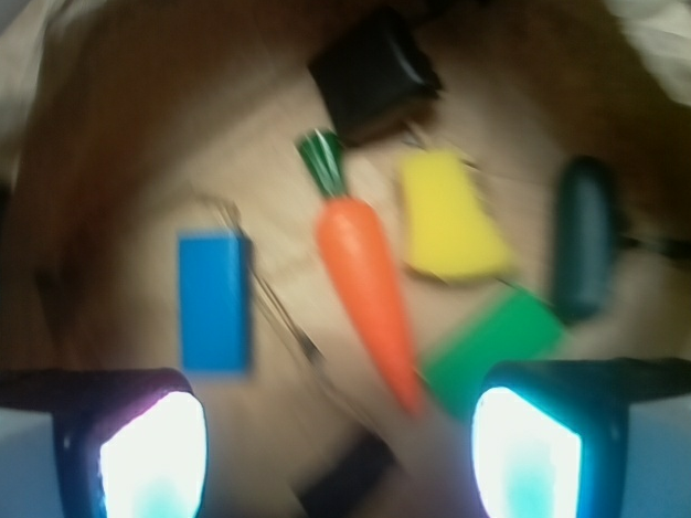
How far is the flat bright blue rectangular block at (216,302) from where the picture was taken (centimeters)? roughly 15.4 cm
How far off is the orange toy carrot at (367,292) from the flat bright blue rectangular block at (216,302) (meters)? roughly 0.065 m
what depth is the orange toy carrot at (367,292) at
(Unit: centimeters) roughly 15.6 cm
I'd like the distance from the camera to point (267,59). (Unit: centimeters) roughly 17.3 cm
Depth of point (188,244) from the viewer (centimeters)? roughly 15.6 cm
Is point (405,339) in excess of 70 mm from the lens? yep
